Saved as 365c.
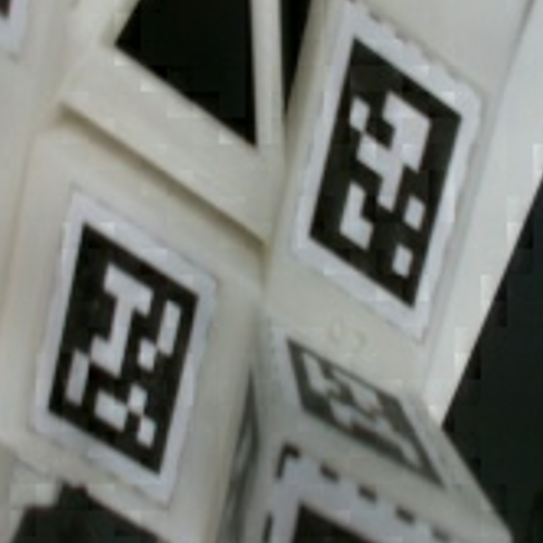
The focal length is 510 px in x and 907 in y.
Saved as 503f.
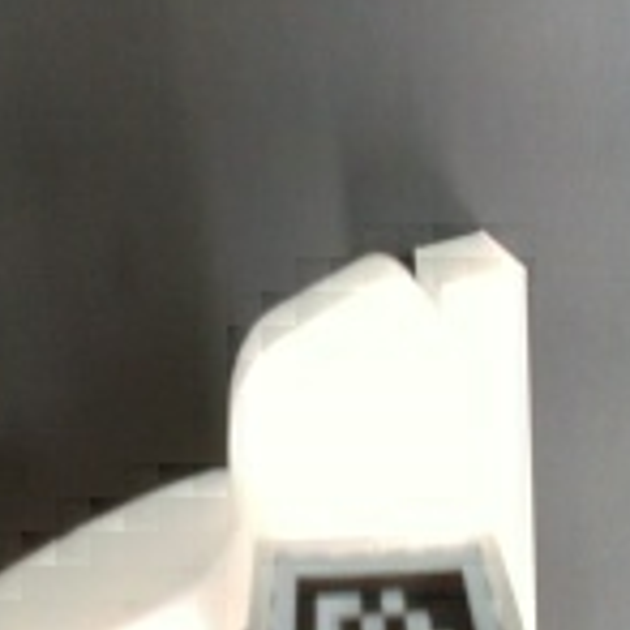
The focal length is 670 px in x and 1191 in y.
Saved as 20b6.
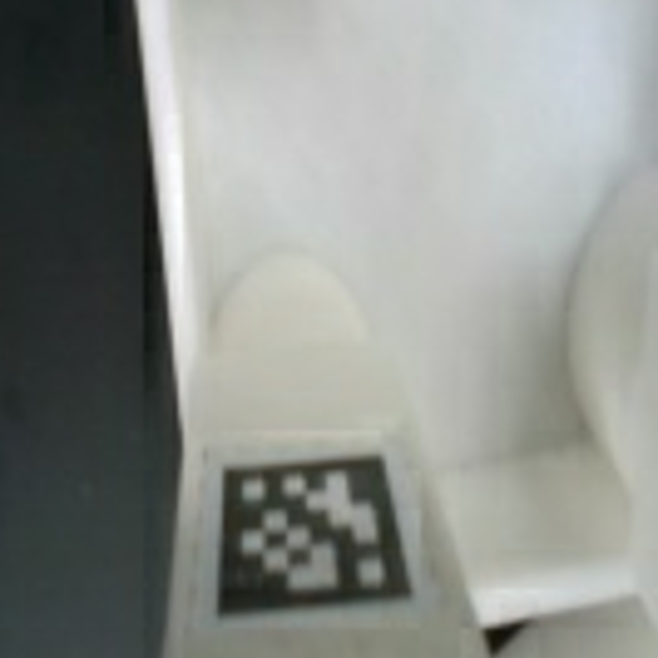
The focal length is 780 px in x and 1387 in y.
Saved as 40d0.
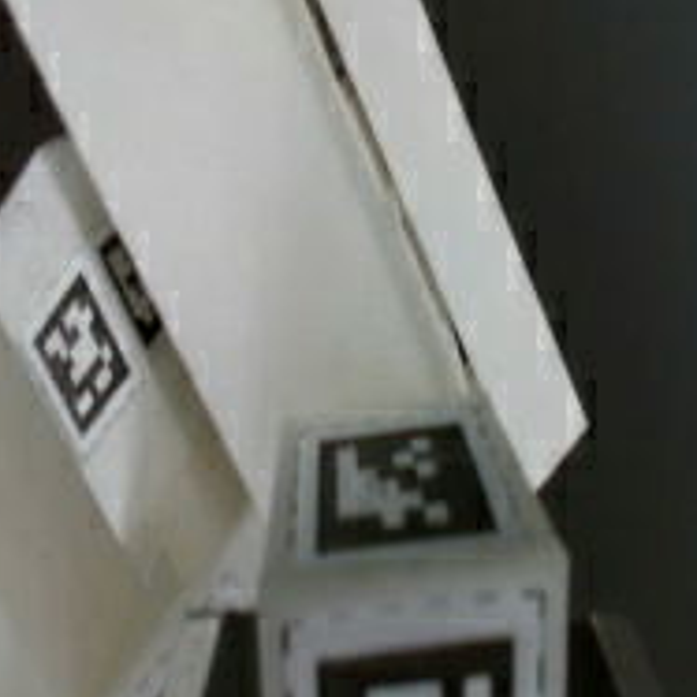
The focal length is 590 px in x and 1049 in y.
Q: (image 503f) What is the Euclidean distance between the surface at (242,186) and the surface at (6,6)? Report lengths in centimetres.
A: 6.3
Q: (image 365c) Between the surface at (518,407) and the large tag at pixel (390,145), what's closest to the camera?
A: large tag at pixel (390,145)
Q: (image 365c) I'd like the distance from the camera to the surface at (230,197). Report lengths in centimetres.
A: 9.4
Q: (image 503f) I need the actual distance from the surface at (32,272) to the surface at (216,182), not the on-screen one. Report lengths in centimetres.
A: 5.0
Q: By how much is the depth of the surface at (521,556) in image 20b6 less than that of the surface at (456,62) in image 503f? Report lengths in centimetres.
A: 4.6
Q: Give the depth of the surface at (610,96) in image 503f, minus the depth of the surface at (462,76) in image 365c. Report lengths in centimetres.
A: 10.3
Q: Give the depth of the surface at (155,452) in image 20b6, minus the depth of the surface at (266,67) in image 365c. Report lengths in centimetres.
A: 5.7
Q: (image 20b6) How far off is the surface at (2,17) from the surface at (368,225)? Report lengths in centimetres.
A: 6.7
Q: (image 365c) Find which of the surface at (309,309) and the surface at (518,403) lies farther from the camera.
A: surface at (518,403)
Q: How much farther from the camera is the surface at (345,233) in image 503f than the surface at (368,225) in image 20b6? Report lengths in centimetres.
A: 4.7
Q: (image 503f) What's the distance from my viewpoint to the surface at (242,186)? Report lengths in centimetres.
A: 18.4
